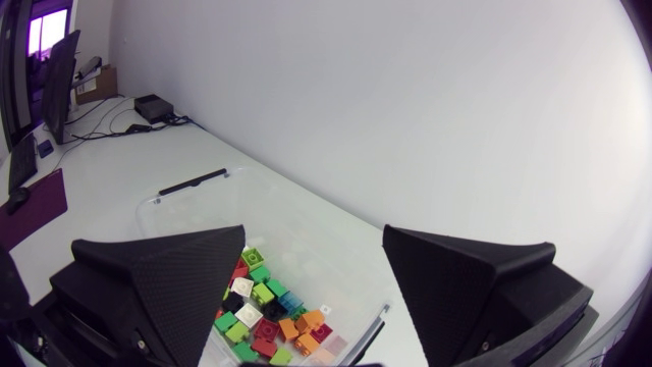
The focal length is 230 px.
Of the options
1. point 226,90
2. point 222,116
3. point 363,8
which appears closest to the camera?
point 363,8

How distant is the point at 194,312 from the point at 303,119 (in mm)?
534

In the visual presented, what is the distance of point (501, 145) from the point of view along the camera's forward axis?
0.350 m

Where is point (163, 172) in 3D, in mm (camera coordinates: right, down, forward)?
(-420, 3, 537)

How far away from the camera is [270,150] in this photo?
659 millimetres

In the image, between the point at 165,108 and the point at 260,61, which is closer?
the point at 260,61

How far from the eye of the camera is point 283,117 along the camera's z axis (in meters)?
0.592

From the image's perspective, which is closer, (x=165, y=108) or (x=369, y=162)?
(x=369, y=162)

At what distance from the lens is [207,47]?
62.8cm

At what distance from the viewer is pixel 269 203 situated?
0.325m

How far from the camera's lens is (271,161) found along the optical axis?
675 millimetres

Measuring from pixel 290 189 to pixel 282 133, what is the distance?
15.2 centimetres

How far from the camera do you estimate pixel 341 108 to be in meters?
0.503

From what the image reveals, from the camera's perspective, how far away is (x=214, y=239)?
7.9 centimetres

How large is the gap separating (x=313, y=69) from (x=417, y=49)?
237 mm

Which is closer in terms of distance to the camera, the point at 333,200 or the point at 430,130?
the point at 430,130

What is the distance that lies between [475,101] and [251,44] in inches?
22.07

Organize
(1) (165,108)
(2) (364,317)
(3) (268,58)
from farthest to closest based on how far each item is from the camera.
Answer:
(1) (165,108) → (3) (268,58) → (2) (364,317)

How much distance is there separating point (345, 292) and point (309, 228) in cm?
9.6

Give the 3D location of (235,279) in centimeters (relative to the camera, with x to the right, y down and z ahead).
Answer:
(-13.1, 17.5, 33.0)

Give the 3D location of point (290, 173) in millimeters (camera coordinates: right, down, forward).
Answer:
(-74, 6, 656)

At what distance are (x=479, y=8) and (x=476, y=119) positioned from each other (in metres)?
0.224

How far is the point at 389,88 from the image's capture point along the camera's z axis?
0.432m
